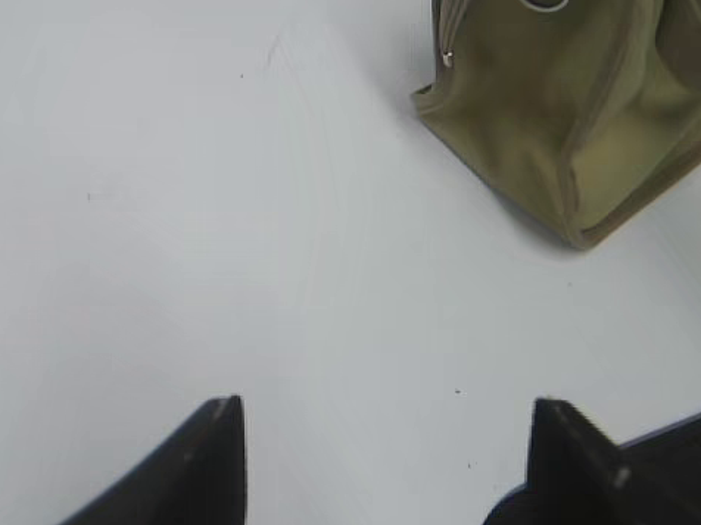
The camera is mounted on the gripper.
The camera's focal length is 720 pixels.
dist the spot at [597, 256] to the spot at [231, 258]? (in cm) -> About 20.5 cm apart.
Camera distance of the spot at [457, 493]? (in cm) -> Somewhere near 33.8 cm.
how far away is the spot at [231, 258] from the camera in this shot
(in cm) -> Looks like 40.6 cm.
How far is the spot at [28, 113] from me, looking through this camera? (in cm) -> It's roughly 46.5 cm from the lens.
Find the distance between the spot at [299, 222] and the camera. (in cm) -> I'd say 41.8 cm.
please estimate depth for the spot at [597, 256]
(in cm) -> Looks like 40.4 cm.
